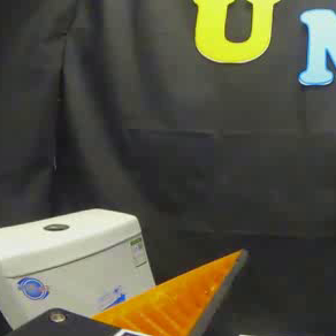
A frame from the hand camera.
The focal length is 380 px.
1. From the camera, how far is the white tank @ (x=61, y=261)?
54.6 centimeters
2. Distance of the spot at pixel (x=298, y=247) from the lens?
110.7 centimeters
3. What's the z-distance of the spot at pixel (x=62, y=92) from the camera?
136.7 centimeters
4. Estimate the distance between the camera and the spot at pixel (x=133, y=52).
132.3 centimeters
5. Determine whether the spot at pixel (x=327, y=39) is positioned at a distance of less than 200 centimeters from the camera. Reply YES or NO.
YES
